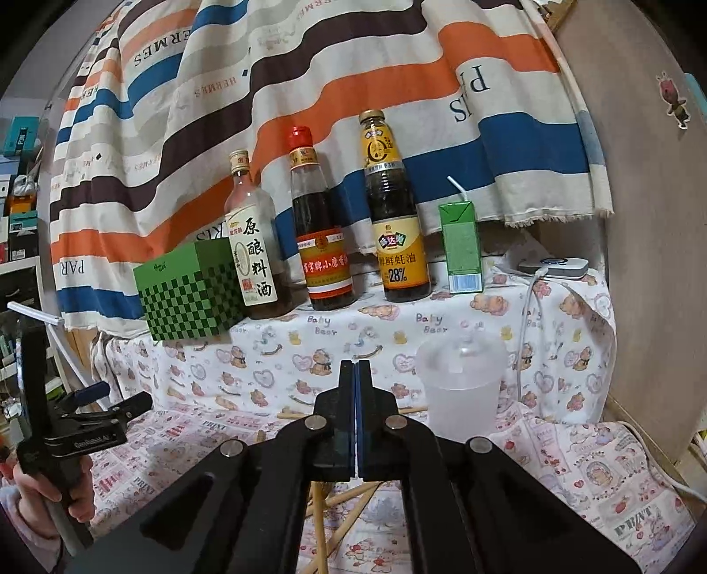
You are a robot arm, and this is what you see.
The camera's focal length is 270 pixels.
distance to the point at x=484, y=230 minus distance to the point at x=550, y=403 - 4.7 inches
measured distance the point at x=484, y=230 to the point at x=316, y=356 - 12.5 inches
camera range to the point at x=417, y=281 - 12.4 inches
